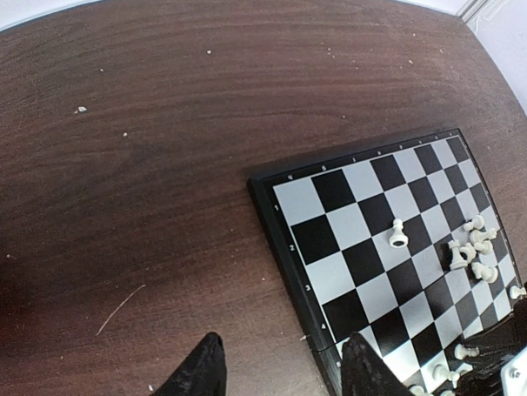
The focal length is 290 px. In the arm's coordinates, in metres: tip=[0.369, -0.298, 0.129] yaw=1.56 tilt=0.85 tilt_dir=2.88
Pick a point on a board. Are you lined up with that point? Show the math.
Board: pixel (328, 212)
Where the gripper would land if lowered vertically: (240, 327)
Offset right in the picture ≈ 0.063 m
Offset up in the picture ≈ 0.089 m
Picture right, in the arm's axes = (cos(yaw), sin(yaw)) = (cos(1.56), sin(1.56)) = (0.011, 1.000)
Picture up, in the arm's axes = (-sin(yaw), cos(yaw)) = (-1.000, 0.011)
Move = offset right × picture right + offset up × picture up = 0.063 × (0.011, 1.000) + 0.089 × (-1.000, 0.011) = (-0.088, 0.064) m
Target = tip + move = (0.369, -0.298) + (-0.088, 0.064) = (0.281, -0.234) m
Distance to move = √((-0.088)² + 0.064²) = 0.109 m
Lined up (within 0.02 m)? 0.109 ≥ 0.02, so no
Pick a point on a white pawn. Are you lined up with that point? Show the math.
White pawn: pixel (483, 271)
Where the gripper would land if lowered vertically: (240, 327)
Offset right in the picture ≈ 0.239 m
Offset up in the picture ≈ 0.036 m
Picture right, in the arm's axes = (cos(yaw), sin(yaw)) = (cos(1.56), sin(1.56)) = (0.011, 1.000)
Picture up, in the arm's axes = (-sin(yaw), cos(yaw)) = (-1.000, 0.011)
Move = offset right × picture right + offset up × picture up = 0.239 × (0.011, 1.000) + 0.036 × (-1.000, 0.011) = (-0.033, 0.239) m
Target = tip + move = (0.369, -0.298) + (-0.033, 0.239) = (0.336, -0.059) m
Distance to move = √((-0.033)² + 0.239²) = 0.241 m
Lined up (within 0.02 m)? 0.241 ≥ 0.02, so no
